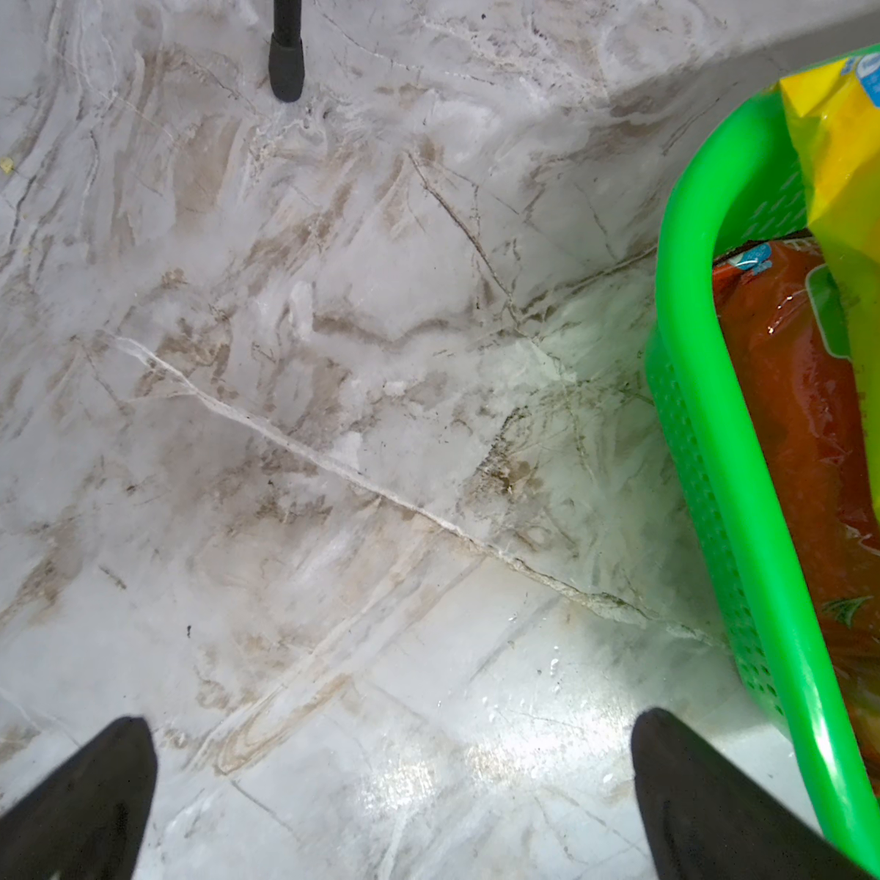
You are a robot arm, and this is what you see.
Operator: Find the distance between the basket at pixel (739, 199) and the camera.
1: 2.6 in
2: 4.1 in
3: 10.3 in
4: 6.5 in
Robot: 4
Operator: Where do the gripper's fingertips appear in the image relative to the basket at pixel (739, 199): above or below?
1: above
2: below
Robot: 2
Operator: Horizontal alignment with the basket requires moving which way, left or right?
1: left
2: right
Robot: 2
